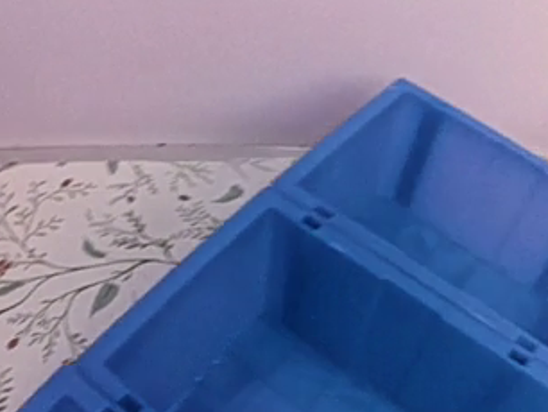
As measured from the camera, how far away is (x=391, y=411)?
0.38m

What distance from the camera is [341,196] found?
0.44 meters

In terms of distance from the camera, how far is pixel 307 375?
394 mm

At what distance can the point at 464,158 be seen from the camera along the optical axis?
0.43m

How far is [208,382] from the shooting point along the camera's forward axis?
0.39 metres

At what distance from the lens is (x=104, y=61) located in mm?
484

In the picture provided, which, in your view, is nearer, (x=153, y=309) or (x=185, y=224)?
(x=153, y=309)

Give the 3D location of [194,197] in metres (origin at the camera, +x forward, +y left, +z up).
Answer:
(0.496, 0.065, 0.007)

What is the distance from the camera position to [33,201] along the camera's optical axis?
48.5 cm

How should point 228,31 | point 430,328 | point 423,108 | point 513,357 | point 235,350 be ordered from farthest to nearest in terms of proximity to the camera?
point 228,31, point 423,108, point 235,350, point 430,328, point 513,357

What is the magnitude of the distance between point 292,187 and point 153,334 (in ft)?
0.39

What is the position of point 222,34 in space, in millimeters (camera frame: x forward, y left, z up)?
(475, 42, 136)

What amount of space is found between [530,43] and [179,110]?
1.011 feet

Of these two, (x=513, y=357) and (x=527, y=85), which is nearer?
(x=513, y=357)

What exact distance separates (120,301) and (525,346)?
0.28 meters

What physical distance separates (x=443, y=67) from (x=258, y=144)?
7.04 inches

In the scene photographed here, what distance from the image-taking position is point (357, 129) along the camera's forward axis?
0.40 metres

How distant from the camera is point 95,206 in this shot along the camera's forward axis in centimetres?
48.5

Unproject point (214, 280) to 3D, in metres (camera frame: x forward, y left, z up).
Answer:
(0.337, 0.033, -0.041)

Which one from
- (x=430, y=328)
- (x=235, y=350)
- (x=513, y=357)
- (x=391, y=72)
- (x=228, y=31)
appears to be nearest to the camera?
(x=513, y=357)

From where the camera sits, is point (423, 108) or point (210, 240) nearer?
point (210, 240)

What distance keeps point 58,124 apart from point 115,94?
6.5cm

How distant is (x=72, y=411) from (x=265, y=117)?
33.4 centimetres
